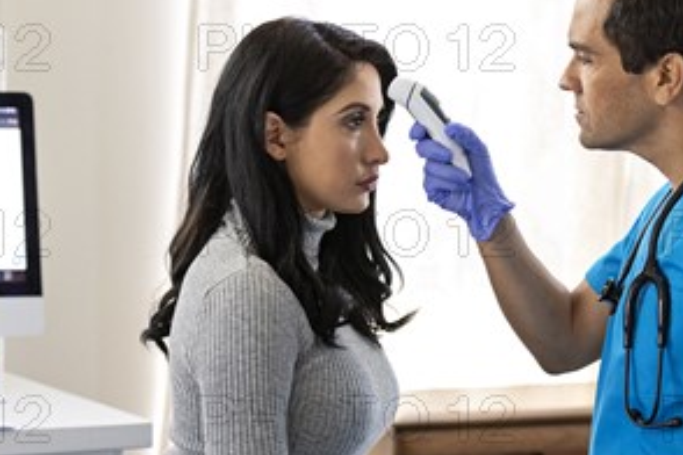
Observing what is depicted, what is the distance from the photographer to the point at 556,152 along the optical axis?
4.33 m

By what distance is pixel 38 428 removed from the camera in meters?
3.06

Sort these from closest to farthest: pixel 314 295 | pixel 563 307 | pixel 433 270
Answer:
pixel 314 295
pixel 563 307
pixel 433 270

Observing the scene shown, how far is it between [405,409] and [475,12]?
0.88 meters

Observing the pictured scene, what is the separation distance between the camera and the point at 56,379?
13.3ft

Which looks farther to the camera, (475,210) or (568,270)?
(568,270)

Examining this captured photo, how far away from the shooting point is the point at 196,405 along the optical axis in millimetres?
2390

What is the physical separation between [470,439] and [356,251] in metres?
1.15

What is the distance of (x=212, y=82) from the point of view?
13.2 feet

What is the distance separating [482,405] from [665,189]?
4.31ft

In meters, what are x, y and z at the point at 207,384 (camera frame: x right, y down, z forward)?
(-0.15, 0.18, 2.32)

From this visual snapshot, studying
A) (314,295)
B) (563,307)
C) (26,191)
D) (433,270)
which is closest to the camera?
(314,295)

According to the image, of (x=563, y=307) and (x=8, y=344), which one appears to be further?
(x=8, y=344)

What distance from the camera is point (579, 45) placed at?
261 cm

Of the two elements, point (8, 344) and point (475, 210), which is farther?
point (8, 344)

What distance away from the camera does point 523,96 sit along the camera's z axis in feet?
14.1

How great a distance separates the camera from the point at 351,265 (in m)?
2.76

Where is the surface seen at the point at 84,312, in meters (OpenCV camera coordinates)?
(-0.50, 0.17, 4.06)

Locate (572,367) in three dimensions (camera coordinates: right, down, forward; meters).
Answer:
(0.33, 0.20, 2.91)

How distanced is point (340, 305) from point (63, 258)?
1.66 meters

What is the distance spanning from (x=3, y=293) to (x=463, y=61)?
1.21m

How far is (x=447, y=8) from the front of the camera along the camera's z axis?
4215 mm

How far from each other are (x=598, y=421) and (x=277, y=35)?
630 millimetres
